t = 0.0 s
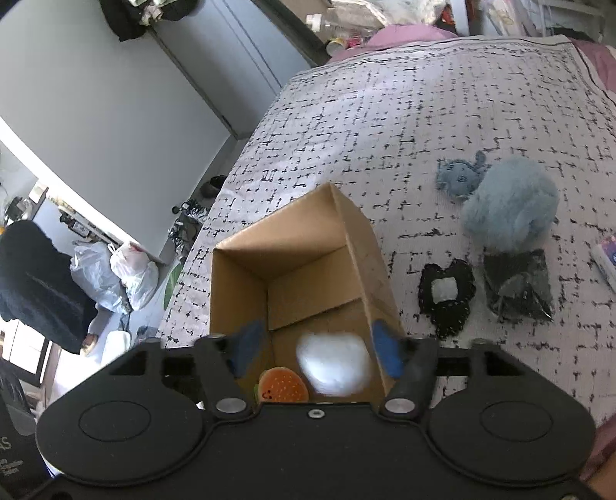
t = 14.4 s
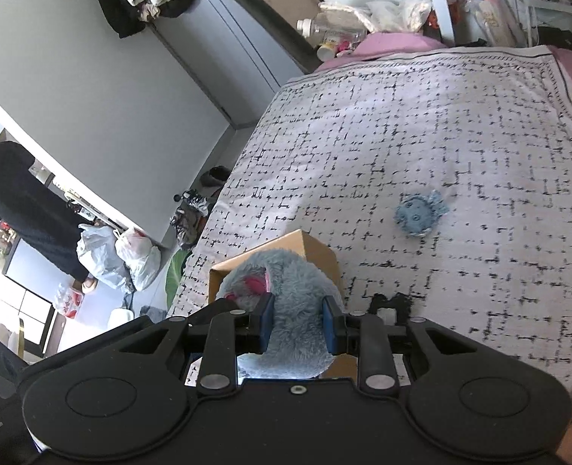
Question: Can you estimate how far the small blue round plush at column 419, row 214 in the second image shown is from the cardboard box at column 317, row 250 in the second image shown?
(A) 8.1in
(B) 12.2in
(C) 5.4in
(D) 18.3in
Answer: (C)

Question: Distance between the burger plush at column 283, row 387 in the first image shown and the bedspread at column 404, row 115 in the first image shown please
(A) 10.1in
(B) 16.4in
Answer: (B)

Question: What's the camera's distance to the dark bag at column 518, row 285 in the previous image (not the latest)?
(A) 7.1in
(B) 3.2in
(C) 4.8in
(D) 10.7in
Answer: (A)

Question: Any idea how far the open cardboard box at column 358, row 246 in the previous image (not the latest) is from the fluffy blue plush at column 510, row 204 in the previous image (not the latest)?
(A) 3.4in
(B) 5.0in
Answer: (B)

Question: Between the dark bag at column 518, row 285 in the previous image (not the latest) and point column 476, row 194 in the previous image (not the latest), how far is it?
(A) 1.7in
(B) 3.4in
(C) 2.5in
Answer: (B)

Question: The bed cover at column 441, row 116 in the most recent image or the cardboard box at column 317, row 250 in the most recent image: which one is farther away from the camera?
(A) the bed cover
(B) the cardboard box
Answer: (A)

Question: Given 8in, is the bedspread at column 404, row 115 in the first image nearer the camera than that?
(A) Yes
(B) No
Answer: (B)

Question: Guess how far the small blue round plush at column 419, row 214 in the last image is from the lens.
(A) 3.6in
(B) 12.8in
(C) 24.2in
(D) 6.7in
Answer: (B)

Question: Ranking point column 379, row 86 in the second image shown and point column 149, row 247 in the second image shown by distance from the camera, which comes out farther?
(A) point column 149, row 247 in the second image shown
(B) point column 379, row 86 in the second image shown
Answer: (A)

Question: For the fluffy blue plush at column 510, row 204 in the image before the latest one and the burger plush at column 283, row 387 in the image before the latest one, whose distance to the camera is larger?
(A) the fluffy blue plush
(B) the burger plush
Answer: (B)

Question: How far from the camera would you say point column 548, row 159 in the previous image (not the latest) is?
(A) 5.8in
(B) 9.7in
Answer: (B)

